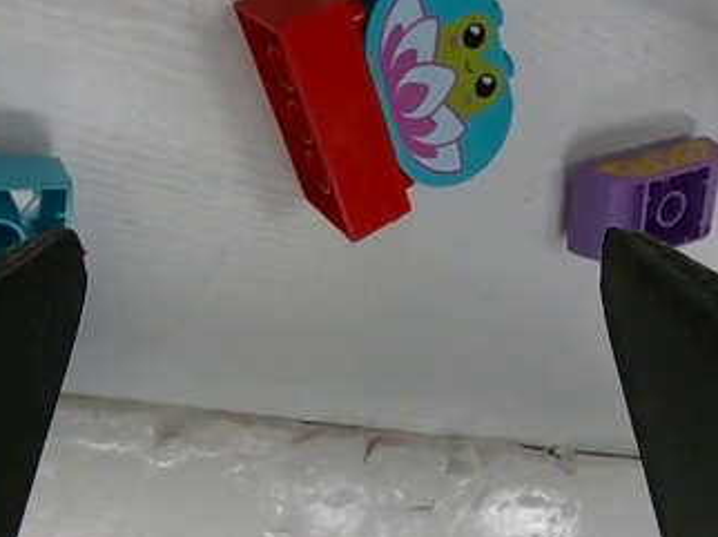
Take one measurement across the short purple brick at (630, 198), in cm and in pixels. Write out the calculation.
True span ≈ 5.5 cm
Endpoints: (566, 208), (716, 187)
Span in pixels = sqrt((716 - 566)^2 + (208 - 187)^2) = 151 px
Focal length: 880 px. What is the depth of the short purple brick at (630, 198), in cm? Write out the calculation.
Depth = focal length * true span / span in pixels = 880 * 5.5 / 151 = 32.1 cm
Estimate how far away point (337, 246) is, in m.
0.269
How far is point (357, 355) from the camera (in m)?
0.288
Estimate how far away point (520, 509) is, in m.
0.350
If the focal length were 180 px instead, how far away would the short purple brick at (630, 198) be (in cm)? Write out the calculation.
Depth = focal length * true span / span in pixels = 180 * 5.5 / 151 = 6.6 cm
